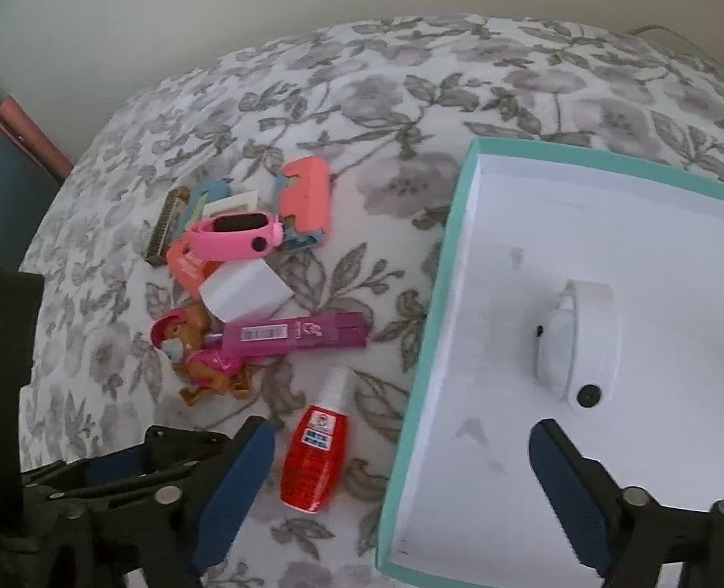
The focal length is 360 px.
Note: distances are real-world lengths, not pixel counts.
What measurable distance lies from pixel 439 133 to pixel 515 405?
7.61 inches

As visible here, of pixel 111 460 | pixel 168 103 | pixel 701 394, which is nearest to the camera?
pixel 701 394

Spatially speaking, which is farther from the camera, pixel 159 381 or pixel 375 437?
pixel 159 381

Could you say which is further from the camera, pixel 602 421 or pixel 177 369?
pixel 177 369

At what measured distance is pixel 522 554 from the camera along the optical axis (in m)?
0.122

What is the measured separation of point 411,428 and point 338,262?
0.115 metres

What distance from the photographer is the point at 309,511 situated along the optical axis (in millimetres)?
150

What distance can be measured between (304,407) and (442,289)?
96 millimetres

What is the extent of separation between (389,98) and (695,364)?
29.6 cm

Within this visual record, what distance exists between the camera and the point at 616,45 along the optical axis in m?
0.245

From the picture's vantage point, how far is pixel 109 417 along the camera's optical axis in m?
0.236

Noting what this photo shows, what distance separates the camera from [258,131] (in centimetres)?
32.2

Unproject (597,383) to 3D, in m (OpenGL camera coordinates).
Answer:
(0.085, -0.032, -0.109)

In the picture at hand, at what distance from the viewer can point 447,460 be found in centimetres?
15.3

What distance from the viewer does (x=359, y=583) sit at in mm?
139

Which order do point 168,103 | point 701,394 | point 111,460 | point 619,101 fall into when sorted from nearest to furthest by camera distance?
1. point 701,394
2. point 111,460
3. point 619,101
4. point 168,103

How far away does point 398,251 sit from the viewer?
0.698ft

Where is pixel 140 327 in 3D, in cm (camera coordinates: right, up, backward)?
(-18.6, -2.4, -26.3)

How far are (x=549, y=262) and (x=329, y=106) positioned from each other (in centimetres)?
24.1

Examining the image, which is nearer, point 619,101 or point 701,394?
point 701,394

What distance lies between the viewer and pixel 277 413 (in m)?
0.193

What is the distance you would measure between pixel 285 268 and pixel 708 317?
261 millimetres

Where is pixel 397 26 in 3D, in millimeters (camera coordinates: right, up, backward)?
(33, 325, -352)
